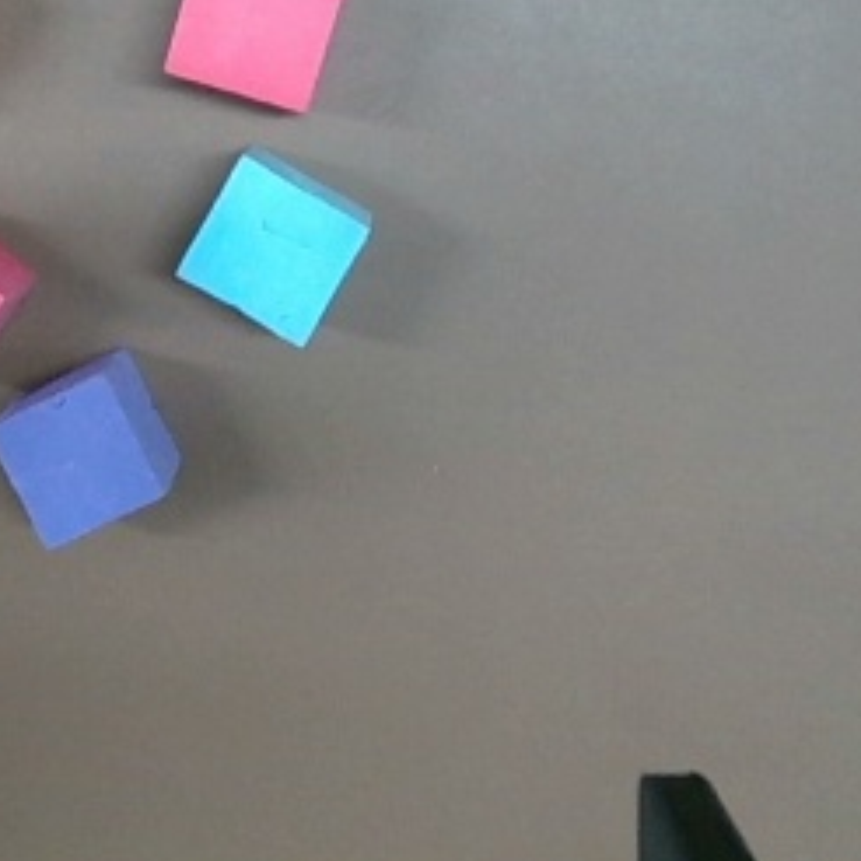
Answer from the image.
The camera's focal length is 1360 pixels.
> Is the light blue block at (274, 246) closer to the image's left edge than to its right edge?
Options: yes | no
yes
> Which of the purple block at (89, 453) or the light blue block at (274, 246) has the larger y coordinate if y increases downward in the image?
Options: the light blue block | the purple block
the purple block
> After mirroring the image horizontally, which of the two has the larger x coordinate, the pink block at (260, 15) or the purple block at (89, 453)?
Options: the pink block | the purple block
the purple block
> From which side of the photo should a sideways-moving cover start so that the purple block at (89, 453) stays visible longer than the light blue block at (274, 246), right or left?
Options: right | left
right
